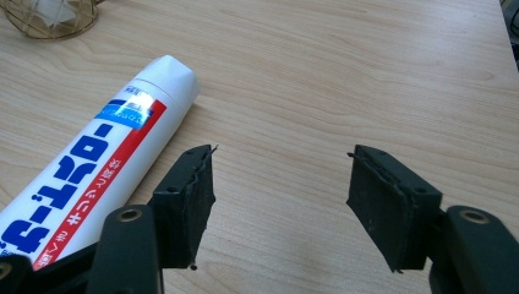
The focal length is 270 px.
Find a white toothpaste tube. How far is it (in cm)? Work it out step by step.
Location: (85, 185)
Edges: (74, 141), (129, 196)
Apparent span = sqrt((129 - 74)^2 + (196 - 141)^2) = 78 px
True span: about 4.0 cm
Distance = focal length * true span / apparent span = 270 * 4.0 / 78 = 13.8 cm
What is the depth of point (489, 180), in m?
0.167
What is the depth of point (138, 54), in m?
0.230
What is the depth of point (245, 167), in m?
0.169
